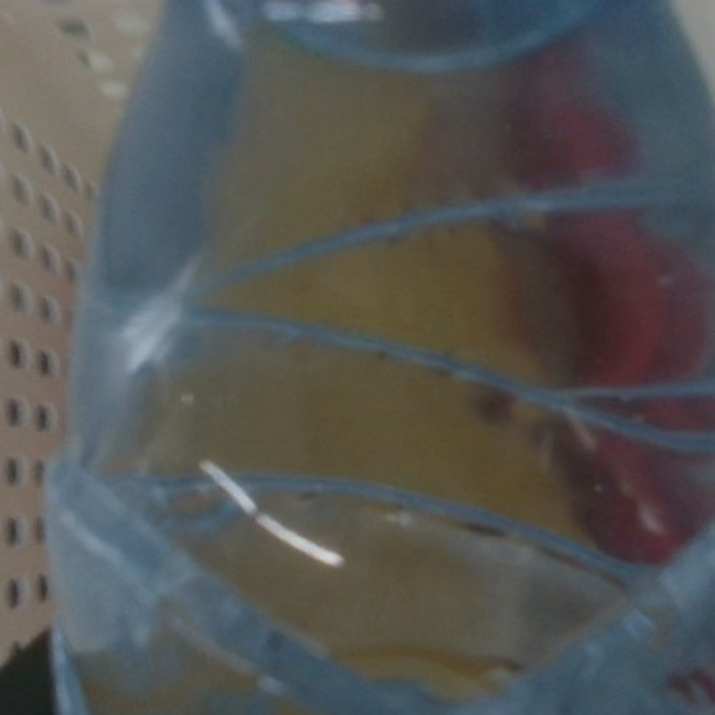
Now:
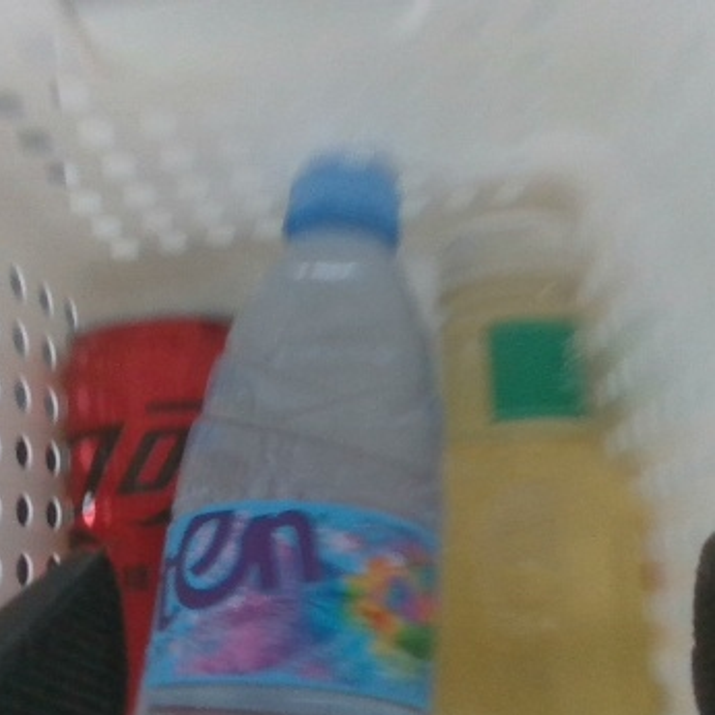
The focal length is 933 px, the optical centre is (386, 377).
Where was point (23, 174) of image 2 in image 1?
[57, 55]
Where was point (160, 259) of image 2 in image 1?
hidden
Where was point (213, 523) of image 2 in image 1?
moved
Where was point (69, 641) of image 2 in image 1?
on the gripper
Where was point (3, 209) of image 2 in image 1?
[37, 87]
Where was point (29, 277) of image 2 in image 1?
[59, 156]
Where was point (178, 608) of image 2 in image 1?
moved
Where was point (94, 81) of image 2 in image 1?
out of view
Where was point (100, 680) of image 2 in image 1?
on the gripper
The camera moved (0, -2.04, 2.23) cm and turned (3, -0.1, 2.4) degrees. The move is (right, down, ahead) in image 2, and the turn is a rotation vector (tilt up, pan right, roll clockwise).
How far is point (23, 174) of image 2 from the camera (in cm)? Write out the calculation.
In image 1: (57, 55)
Lens distortion: small
With the camera's turn undone = (57, 55) rotated by (-3, 0.1, -2.4) degrees = (52, 123)
Shift in y = 123 − 174 = -51 px
Pixels from centre = 123 − 377 = -254 px
Depth = (focal length × move down − pixels from centre × move ahead) ÷ shift = (933 × (-2.04) − (-254) × 2.23) ÷ (-51) = (-1903.32 − (-566.42)) ÷ (-51) = -1336.9 ÷ (-51) = 26.2 cm
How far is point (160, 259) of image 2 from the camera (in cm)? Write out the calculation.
In image 1: hidden, so can't triangulate
Depth ≈ 31.1 cm
